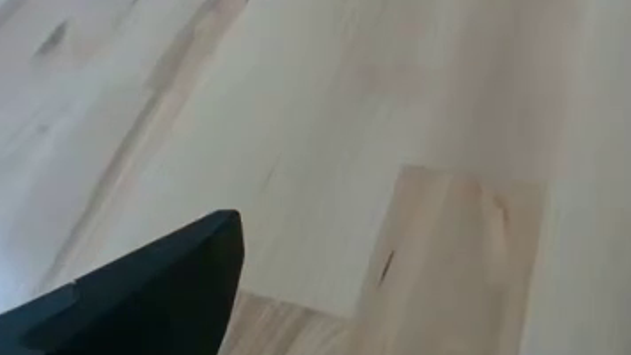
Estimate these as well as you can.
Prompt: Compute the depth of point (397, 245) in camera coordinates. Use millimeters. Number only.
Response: 160

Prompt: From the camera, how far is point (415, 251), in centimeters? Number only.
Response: 15.7

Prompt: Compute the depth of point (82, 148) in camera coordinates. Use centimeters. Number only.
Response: 21.9

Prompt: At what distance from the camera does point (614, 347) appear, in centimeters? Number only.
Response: 12.9

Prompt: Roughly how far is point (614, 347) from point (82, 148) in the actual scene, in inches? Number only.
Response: 7.2

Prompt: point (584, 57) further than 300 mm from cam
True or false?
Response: False.

